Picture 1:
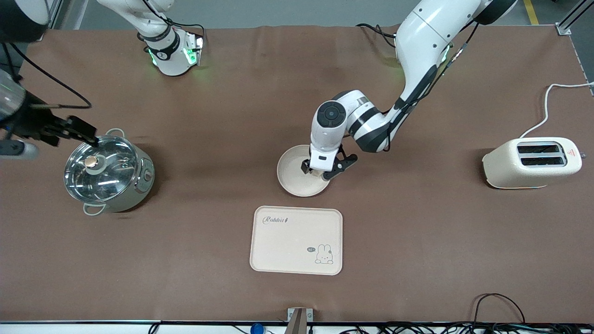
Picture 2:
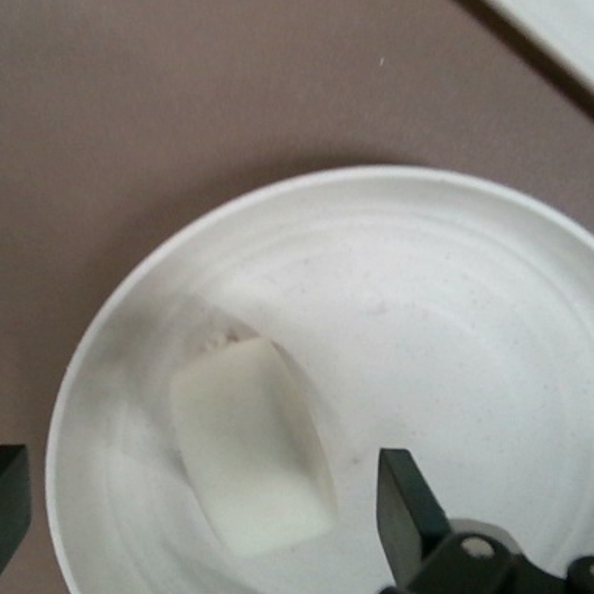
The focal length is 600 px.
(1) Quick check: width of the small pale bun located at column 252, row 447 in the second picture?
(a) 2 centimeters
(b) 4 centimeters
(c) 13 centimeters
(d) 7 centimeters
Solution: b
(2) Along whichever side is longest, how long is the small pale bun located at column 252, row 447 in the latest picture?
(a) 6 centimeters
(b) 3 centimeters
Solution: a
